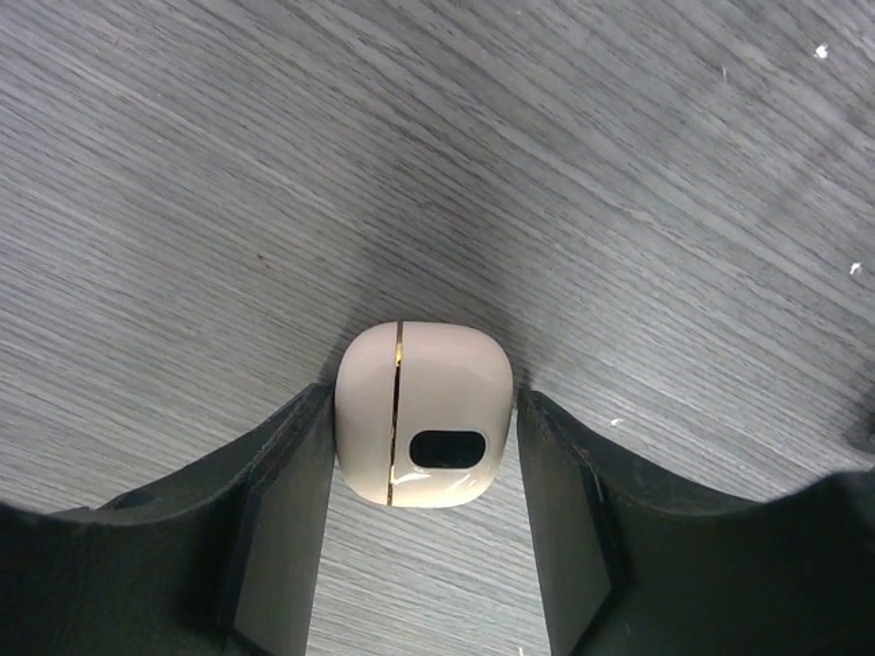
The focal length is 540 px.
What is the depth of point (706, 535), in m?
0.046
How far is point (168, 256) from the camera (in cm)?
13.1
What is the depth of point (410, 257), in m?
0.133
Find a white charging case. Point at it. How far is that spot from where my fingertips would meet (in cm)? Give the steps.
Where the fingertips would meet: pixel (426, 396), depth ≈ 14.9 cm
White charging case: pixel (424, 438), depth ≈ 12.9 cm
Forward = object depth - fingertip depth = 12.9 - 14.9 = -2.0 cm
Right of the fingertips ≈ 0.0 cm
Down from the fingertips ≈ 0.8 cm
Distance = √(forward² + right² + down²) = √((-2.0)² + 0.0² + 0.8²) = 2.2 cm
